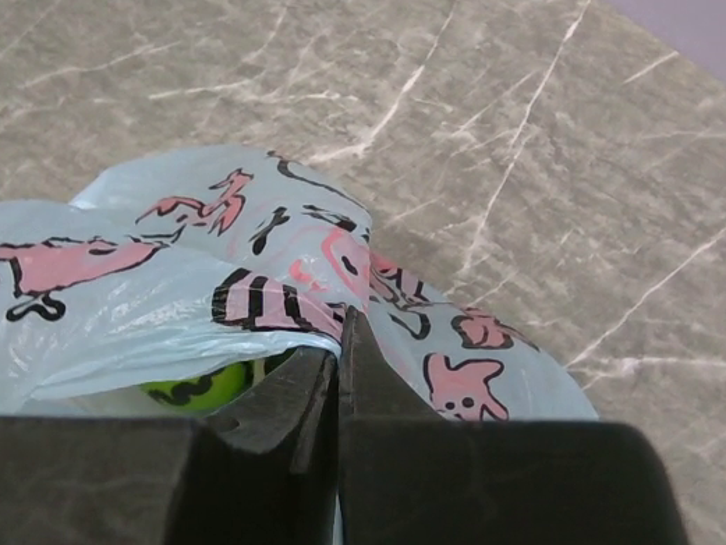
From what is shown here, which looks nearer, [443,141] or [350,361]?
[350,361]

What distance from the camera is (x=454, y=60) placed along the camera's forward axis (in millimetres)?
465

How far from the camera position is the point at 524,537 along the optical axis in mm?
30

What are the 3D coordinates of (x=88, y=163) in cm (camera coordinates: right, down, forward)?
(-21.4, -8.5, 42.2)

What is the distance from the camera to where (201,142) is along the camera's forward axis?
1.416 feet

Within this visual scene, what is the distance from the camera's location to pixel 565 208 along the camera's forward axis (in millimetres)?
439

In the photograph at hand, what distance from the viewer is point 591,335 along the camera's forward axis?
1.362 ft

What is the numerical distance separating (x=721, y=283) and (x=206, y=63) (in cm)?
45.4

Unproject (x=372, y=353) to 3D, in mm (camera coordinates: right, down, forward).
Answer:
(2, 16, 110)

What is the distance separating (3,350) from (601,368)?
1.269ft

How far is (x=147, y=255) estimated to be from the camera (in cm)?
14.3

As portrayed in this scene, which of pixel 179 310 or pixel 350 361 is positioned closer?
pixel 350 361

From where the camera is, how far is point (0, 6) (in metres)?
0.450

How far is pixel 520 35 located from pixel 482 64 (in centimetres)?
4.8

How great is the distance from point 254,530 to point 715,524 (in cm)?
45.2

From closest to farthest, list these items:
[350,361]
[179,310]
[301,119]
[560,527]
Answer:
[560,527], [350,361], [179,310], [301,119]

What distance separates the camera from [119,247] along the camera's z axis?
0.493 ft
